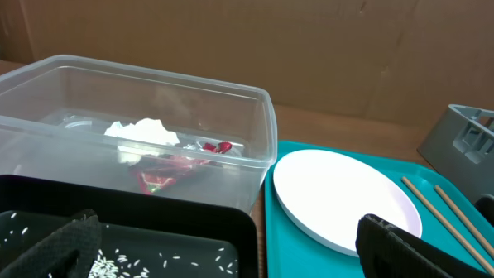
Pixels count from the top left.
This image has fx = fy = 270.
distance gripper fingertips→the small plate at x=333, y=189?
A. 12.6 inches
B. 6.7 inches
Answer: A.
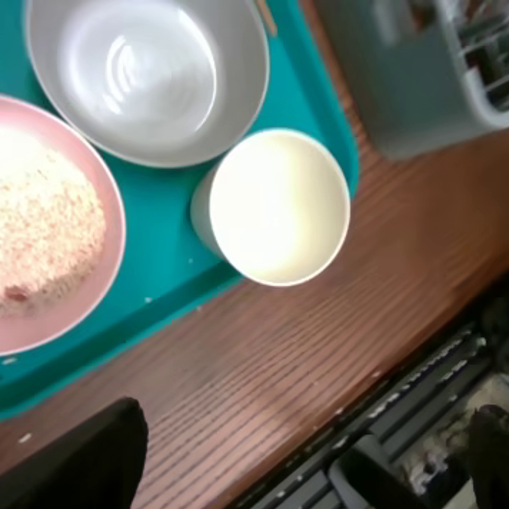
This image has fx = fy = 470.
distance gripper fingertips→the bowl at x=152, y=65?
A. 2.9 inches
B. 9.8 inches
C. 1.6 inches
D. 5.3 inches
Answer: B.
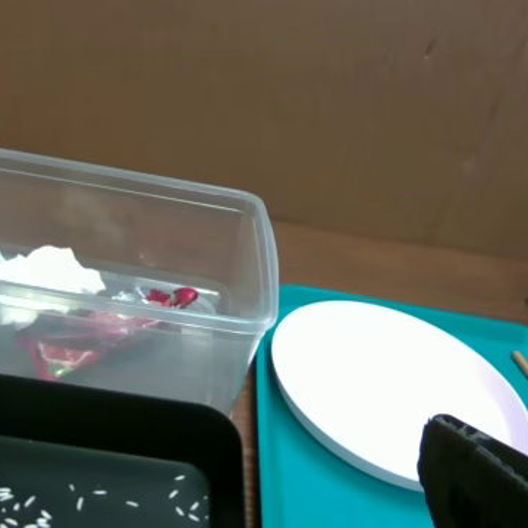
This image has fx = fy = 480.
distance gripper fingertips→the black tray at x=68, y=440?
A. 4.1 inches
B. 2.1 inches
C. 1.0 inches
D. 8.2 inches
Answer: D.
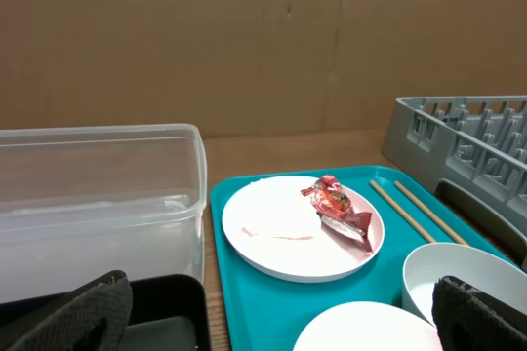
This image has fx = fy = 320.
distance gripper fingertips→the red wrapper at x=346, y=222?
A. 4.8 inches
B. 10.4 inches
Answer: B.
